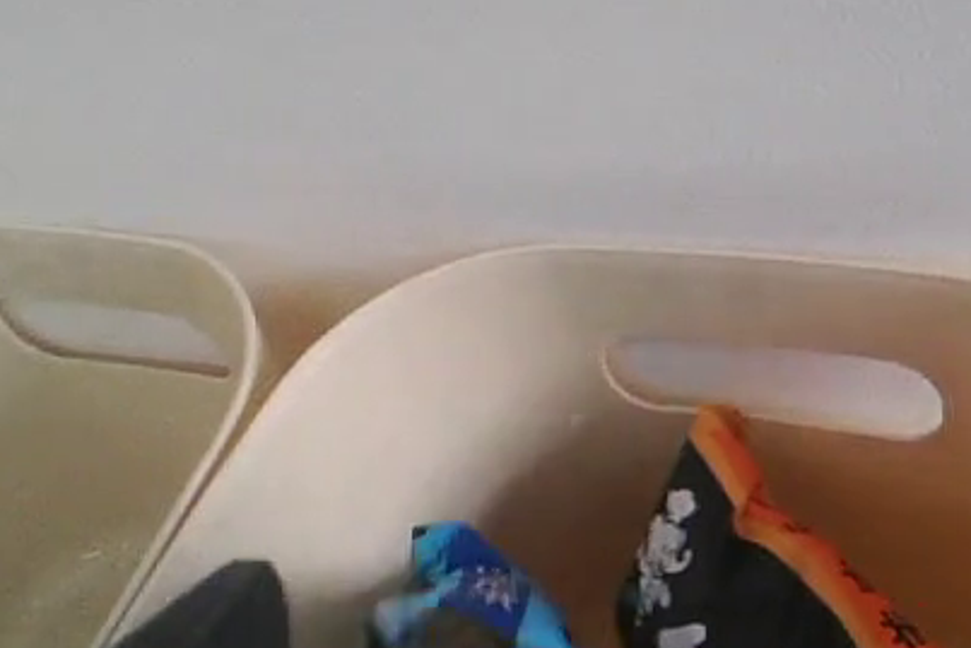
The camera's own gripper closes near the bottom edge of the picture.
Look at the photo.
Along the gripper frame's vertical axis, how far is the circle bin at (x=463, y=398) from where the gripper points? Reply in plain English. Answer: The gripper should go 3.4 cm down.
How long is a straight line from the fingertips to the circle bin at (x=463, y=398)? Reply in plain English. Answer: Around 14.7 cm to the circle bin at (x=463, y=398).
